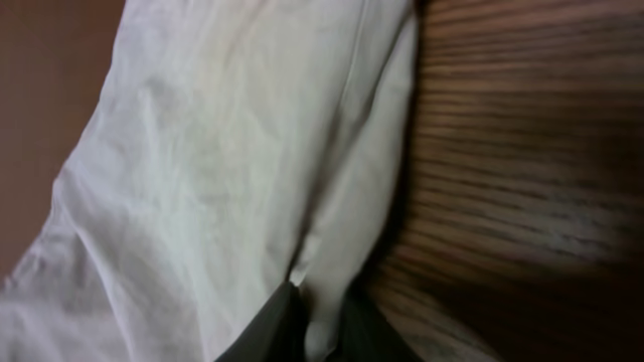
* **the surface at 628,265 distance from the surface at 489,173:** 35 mm
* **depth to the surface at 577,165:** 78 mm
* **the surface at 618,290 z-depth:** 73 mm
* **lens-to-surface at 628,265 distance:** 72 mm
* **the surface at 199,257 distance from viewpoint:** 180 mm
